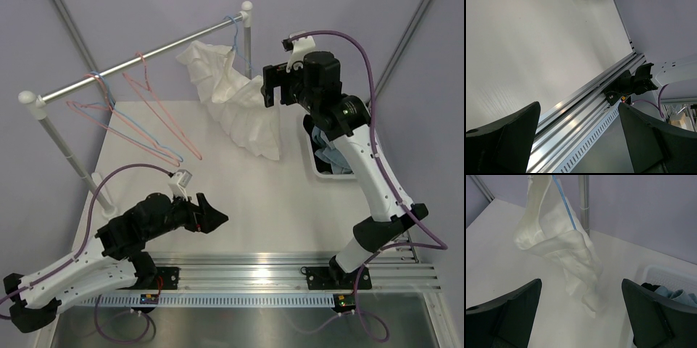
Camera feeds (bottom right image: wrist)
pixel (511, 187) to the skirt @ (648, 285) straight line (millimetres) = 715
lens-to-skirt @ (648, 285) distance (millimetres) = 430
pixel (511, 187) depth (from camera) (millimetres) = 651
